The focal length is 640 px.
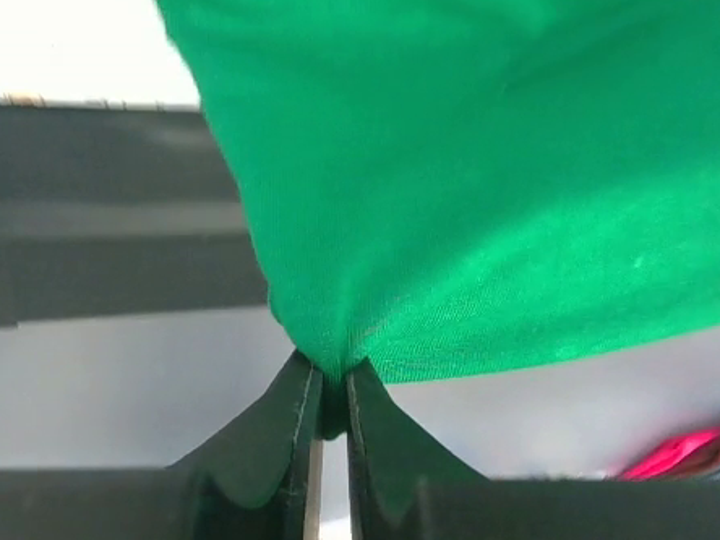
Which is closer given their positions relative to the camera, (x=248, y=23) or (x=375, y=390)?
(x=375, y=390)

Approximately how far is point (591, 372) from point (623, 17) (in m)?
0.391

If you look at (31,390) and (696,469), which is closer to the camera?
(31,390)

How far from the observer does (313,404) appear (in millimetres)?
107

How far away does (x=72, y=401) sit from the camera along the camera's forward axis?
14.32 inches

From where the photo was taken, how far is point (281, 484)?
0.249 feet

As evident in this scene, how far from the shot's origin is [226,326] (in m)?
0.351

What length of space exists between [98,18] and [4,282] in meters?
0.138

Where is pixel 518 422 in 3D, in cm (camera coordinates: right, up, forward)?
(14.5, -14.0, 58.7)

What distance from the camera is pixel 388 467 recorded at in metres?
0.077

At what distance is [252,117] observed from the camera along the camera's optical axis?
0.187m

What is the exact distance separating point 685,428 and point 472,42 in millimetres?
699

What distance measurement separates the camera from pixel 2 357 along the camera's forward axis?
31.8cm

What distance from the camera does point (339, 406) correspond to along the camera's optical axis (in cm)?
13.2

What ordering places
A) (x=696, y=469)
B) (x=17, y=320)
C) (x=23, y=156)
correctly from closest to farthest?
(x=23, y=156)
(x=17, y=320)
(x=696, y=469)

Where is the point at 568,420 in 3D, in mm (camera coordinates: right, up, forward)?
(201, -146, 619)

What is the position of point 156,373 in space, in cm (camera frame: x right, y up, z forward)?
(-11.9, -6.1, 36.5)

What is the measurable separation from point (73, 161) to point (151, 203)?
0.038 m

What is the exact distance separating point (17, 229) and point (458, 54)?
0.190 m

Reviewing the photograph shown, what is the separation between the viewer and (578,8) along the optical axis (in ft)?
0.673

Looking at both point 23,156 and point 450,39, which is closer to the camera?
point 450,39

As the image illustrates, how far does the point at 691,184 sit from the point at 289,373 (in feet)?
0.427

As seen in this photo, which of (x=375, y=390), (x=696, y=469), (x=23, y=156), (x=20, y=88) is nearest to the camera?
(x=375, y=390)
